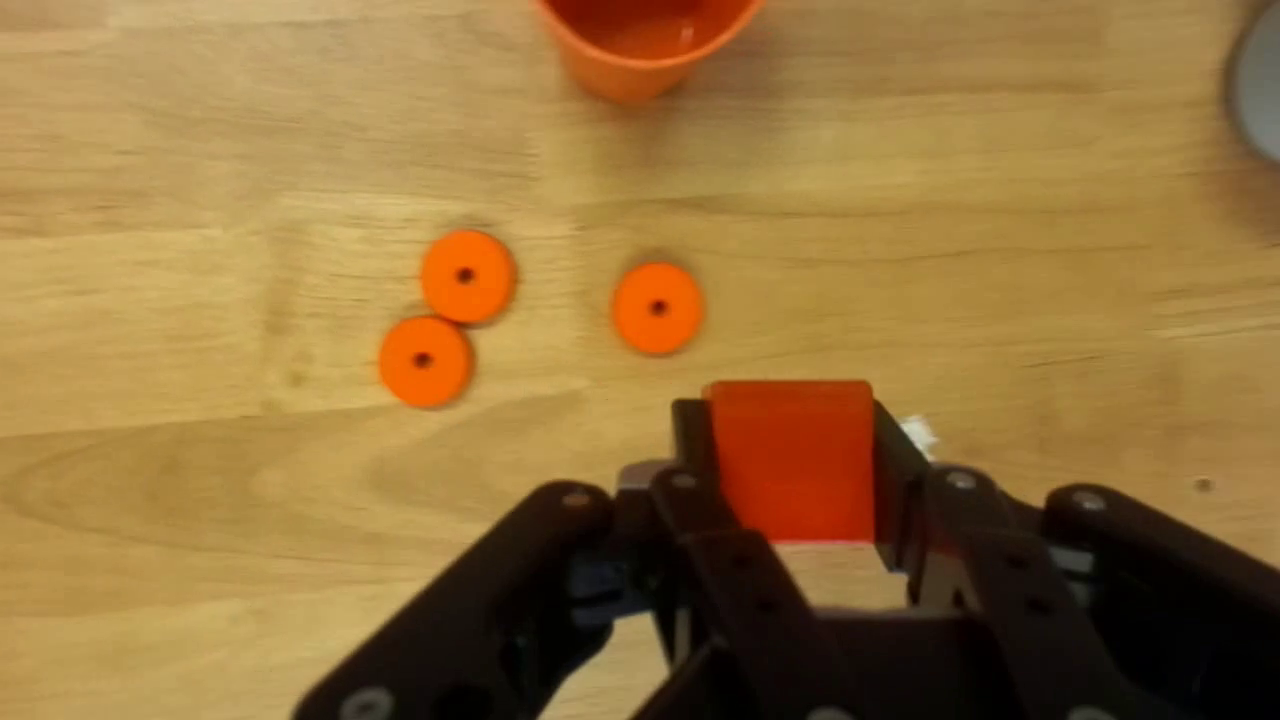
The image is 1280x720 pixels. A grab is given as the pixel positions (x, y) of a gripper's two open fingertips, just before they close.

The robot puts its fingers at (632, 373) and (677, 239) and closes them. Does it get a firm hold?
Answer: Yes

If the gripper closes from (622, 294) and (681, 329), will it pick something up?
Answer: No

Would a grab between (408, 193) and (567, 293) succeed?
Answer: No

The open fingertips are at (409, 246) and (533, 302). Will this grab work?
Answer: Yes

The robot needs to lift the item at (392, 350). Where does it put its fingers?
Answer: [[387, 287], [509, 348]]

